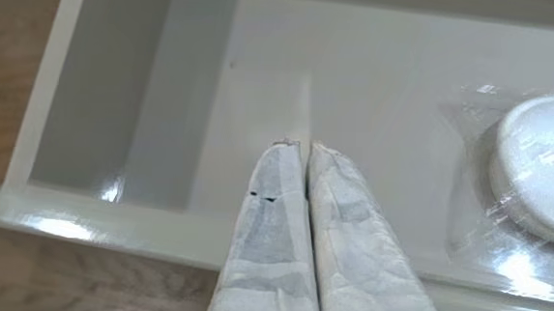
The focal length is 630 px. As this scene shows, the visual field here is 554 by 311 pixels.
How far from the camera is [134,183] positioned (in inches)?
21.18

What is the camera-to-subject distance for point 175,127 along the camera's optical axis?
0.552 metres

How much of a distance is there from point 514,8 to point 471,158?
5.66 inches

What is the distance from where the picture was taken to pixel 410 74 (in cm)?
55.4

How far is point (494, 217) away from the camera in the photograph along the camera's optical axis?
0.507 m

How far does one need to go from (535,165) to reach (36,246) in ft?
2.374

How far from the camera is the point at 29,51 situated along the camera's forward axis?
3.402ft

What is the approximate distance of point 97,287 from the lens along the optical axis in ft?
2.950

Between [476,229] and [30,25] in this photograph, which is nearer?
[476,229]

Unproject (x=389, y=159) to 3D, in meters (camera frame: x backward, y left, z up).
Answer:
(-0.532, -0.093, -0.004)

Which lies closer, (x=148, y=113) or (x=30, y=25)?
(x=148, y=113)

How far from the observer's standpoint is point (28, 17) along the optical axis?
106.4cm

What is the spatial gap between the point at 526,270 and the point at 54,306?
669 millimetres

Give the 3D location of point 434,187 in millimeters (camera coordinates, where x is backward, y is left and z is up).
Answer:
(-522, -128, -27)

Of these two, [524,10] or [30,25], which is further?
[30,25]

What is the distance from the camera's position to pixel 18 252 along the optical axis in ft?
3.025

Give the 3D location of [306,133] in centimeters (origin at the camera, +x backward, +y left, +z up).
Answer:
(-54.3, -2.5, 1.8)

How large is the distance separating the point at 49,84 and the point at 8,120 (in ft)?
2.133

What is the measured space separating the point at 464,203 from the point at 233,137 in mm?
200

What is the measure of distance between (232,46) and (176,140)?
10.0 centimetres

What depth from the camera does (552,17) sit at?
560mm
